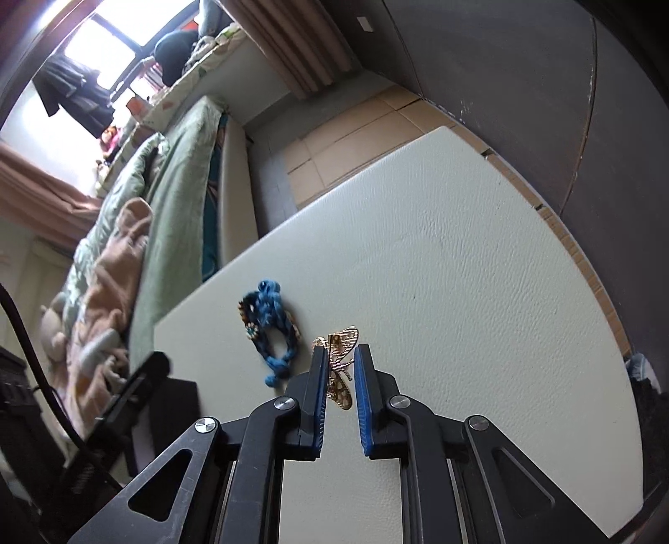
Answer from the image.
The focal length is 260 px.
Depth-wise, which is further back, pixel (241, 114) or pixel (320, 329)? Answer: Pixel (241, 114).
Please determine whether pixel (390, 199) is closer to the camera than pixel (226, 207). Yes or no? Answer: Yes.
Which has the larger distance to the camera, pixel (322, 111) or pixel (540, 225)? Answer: Pixel (322, 111).
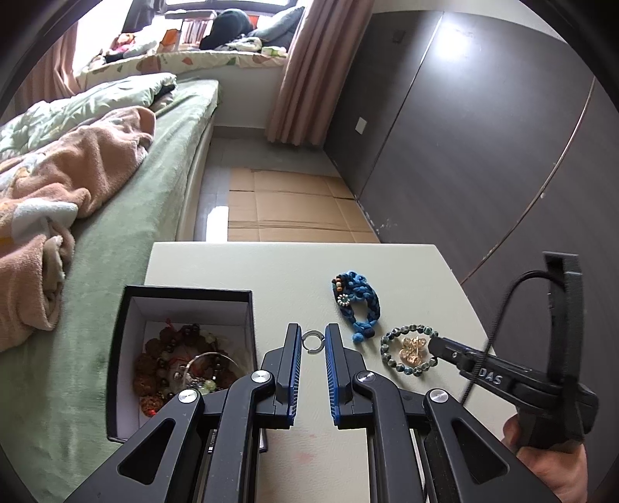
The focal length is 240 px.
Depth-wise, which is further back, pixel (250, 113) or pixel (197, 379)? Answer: Pixel (250, 113).
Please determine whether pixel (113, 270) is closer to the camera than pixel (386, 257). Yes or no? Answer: Yes.
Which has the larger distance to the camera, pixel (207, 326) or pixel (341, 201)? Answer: Pixel (341, 201).
